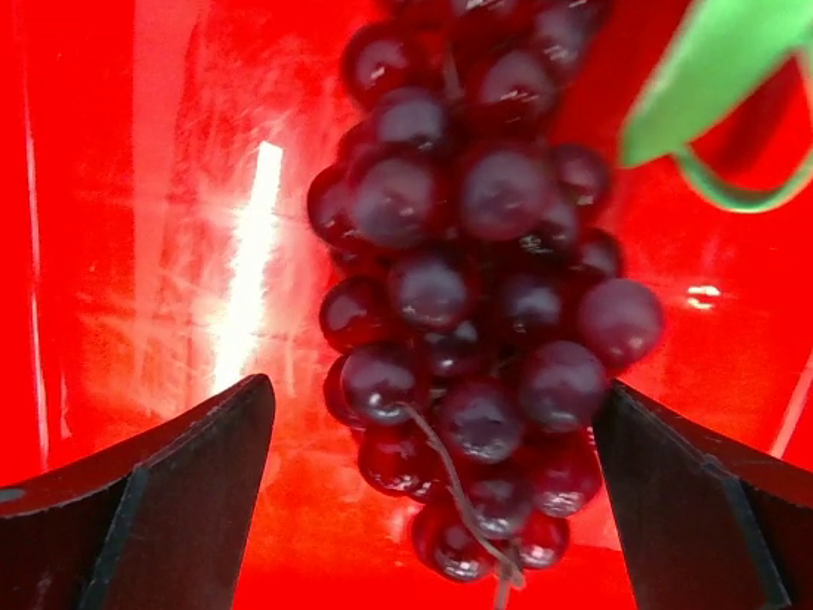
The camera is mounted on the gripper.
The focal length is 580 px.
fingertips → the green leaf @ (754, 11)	4 inches
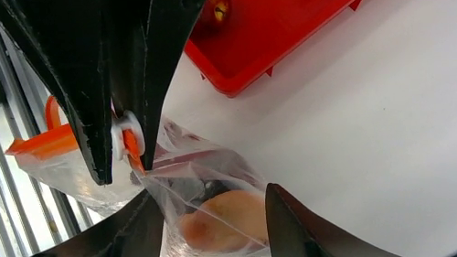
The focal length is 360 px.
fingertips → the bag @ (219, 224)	1 inch
